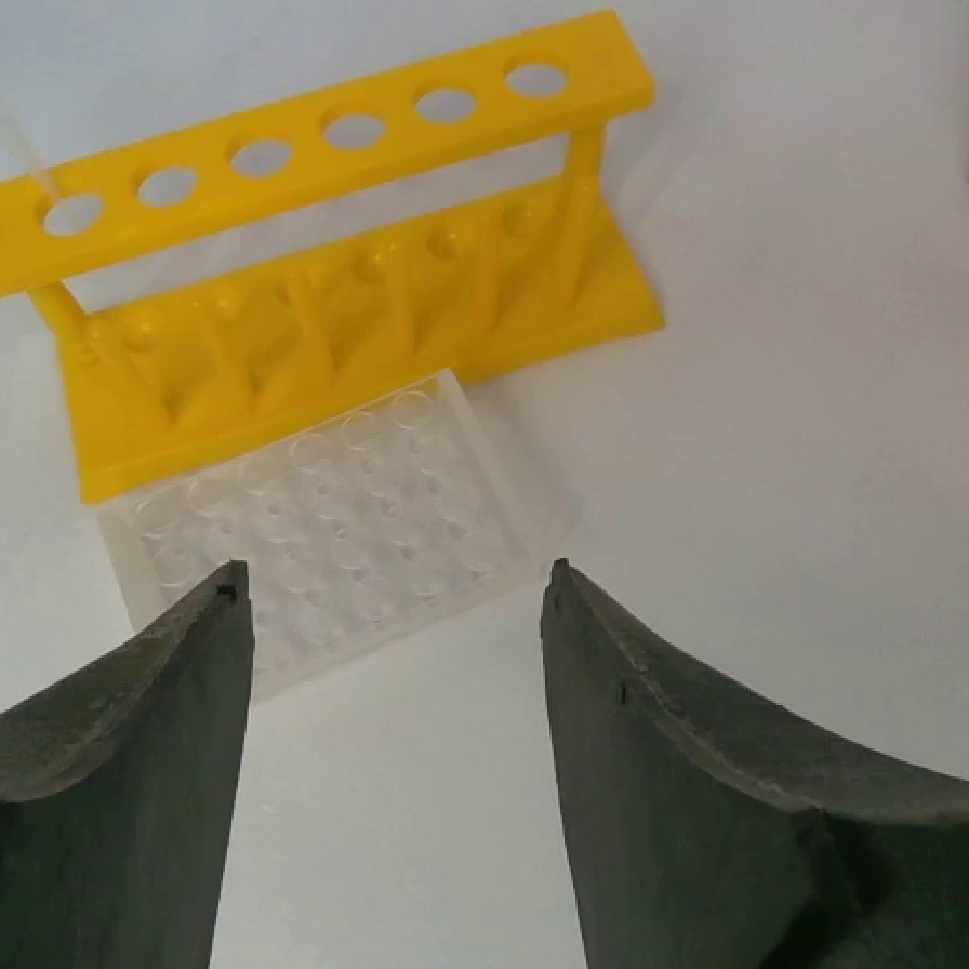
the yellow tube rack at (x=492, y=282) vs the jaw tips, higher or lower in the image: higher
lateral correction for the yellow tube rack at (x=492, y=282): right
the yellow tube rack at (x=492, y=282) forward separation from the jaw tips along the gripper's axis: 0.203 m
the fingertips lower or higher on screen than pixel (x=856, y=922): higher
